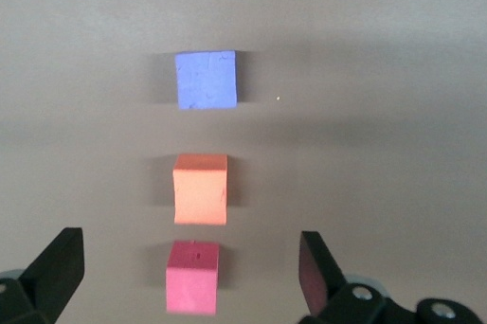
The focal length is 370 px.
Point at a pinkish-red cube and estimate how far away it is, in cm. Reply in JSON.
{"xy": [192, 277], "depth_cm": 43.0}
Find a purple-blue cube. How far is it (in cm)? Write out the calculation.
Pixel: (207, 80)
Opposite edges: (176, 81), (235, 79)
Apparent size = sqrt((235 - 176)^2 + (81 - 79)^2) = 59 px
True size: about 6.2 cm
Distance from the camera = focal length * true size / apparent size = 370 * 6.2 / 59 = 38.9 cm
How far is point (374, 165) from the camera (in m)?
0.450
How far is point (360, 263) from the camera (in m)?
0.478
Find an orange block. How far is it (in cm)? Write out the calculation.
Pixel: (201, 189)
Opposite edges: (200, 153), (200, 224)
Apparent size = 224 - 153 = 71 px
True size: about 8.2 cm
Distance from the camera = focal length * true size / apparent size = 370 * 8.2 / 71 = 42.7 cm
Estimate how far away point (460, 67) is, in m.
0.422
